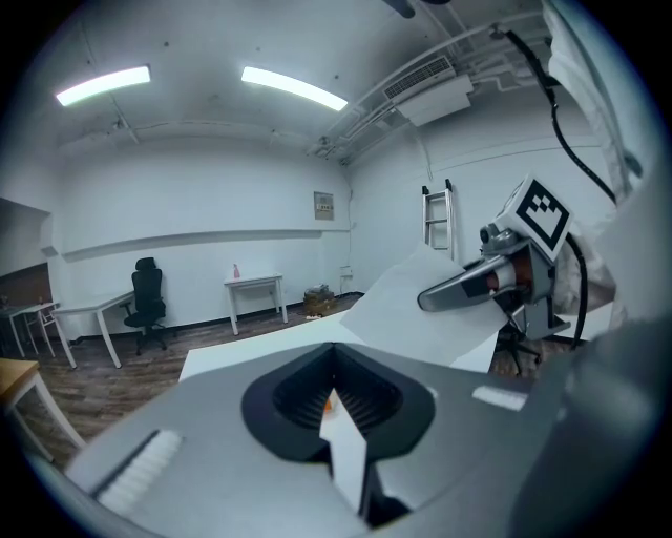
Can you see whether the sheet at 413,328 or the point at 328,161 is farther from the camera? point at 328,161
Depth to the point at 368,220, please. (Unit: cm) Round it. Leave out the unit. 274
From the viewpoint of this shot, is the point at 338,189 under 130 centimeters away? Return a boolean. false
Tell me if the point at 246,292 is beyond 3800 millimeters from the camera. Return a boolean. false
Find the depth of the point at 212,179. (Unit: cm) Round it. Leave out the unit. 175
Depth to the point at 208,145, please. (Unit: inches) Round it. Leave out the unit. 63
